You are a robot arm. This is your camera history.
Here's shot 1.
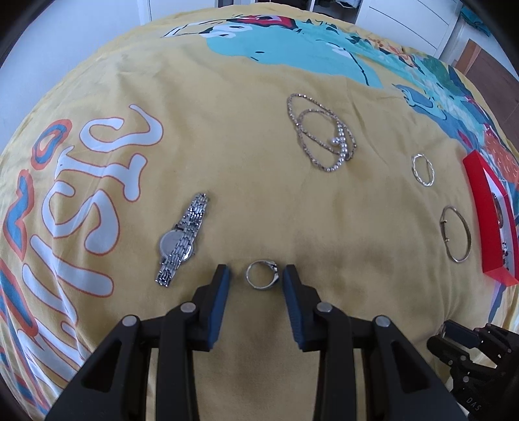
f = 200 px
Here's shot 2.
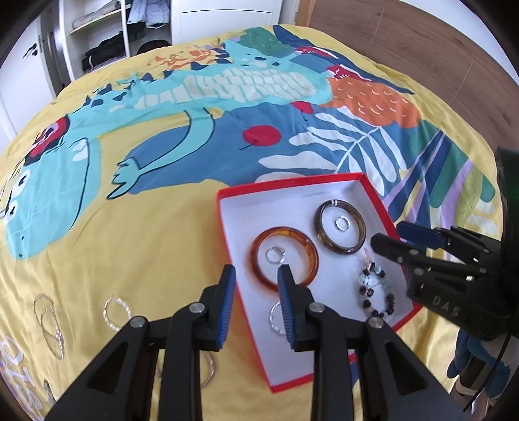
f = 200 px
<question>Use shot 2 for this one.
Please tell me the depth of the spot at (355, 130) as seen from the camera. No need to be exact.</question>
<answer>about 34 centimetres</answer>
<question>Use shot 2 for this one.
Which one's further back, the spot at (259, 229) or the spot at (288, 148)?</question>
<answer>the spot at (288, 148)</answer>
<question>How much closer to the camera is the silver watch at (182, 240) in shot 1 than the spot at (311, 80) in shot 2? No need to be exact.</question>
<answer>32 centimetres</answer>
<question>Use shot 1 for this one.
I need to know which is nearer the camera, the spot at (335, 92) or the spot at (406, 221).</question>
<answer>the spot at (406, 221)</answer>
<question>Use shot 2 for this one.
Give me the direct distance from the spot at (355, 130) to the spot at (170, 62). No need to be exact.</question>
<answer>about 63 centimetres</answer>
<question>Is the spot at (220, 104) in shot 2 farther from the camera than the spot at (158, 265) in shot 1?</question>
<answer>yep</answer>
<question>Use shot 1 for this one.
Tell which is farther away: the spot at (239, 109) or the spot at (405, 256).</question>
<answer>the spot at (239, 109)</answer>
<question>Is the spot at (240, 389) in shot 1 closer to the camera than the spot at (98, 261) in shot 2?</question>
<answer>yep</answer>
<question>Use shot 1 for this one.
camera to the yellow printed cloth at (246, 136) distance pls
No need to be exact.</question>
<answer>about 15 centimetres</answer>
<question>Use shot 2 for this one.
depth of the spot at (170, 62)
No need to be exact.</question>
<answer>about 48 centimetres</answer>
